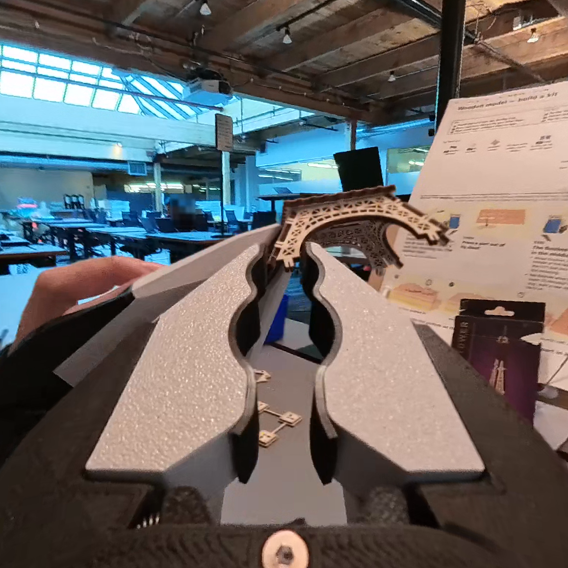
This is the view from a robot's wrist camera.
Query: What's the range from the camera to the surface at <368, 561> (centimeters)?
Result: 4.9 cm
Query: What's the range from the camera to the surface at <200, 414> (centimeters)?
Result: 7.2 cm
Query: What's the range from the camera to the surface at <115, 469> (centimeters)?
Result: 6.4 cm
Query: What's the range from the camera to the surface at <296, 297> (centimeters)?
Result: 445.0 cm
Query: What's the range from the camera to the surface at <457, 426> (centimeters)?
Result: 7.0 cm
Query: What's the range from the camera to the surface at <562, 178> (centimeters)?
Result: 50.2 cm
